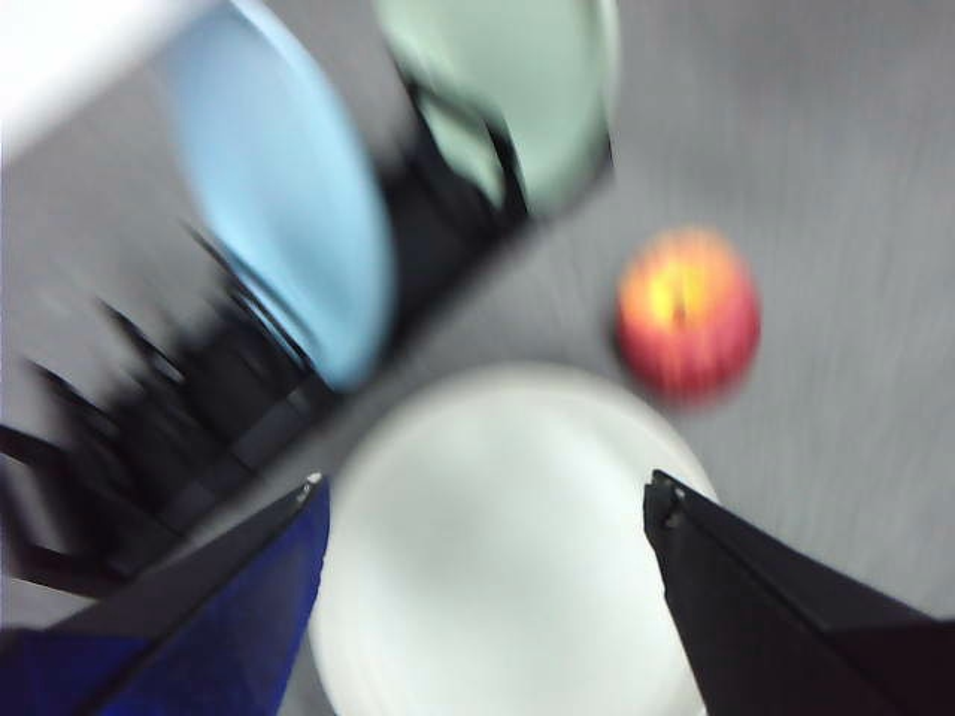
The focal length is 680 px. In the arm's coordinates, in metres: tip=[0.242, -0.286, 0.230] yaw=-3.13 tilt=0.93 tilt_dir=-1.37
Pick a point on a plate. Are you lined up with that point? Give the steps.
Plate: at (508, 552)
Going straight down, the gripper lands at: (616, 674)
Error right in the image ~ -0.047 m
Error up in the image ~ 0.057 m
Image right, in the arm's axes = (cos(yaw), sin(yaw)) = (cos(-3.13), sin(-3.13)) = (-1.000, -0.012)
Image up, in the arm's axes = (-sin(yaw), cos(yaw)) = (0.012, -1.000)
Move = error right * image right + error up * image up = -0.047 * (-1.000, -0.012) + 0.057 * (0.012, -1.000) = (0.048, -0.056) m
Target = tip + move = (0.242, -0.286) + (0.048, -0.056) = (0.290, -0.342) m
Length of the move = sqrt(0.048**2 + (-0.056)**2) = 0.074 m
Lined up (within 0.02 m)? 0.074 >= 0.02, so no
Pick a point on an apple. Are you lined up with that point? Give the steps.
Apple: at (688, 313)
Going straight down, the gripper lands at: (616, 674)
Error right in the image ~ 0.057 m
Error up in the image ~ 0.159 m
Image right, in the arm's axes = (cos(yaw), sin(yaw)) = (cos(-3.13), sin(-3.13)) = (-1.000, -0.012)
Image up, in the arm's axes = (-sin(yaw), cos(yaw)) = (0.012, -1.000)
Move = error right * image right + error up * image up = 0.057 * (-1.000, -0.012) + 0.159 * (0.012, -1.000) = (-0.055, -0.160) m
Target = tip + move = (0.242, -0.286) + (-0.055, -0.160) = (0.187, -0.446) m
Length of the move = sqrt((-0.055)**2 + (-0.160)**2) = 0.169 m
Lined up (within 0.02 m)? 0.169 >= 0.02, so no
